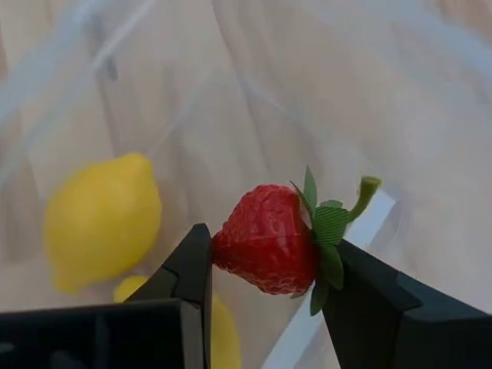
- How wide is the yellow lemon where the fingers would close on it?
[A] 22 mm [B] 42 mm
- [B]
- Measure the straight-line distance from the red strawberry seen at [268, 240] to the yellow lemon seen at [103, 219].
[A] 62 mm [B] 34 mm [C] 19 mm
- [A]
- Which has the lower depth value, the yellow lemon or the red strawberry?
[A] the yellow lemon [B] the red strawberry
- [B]
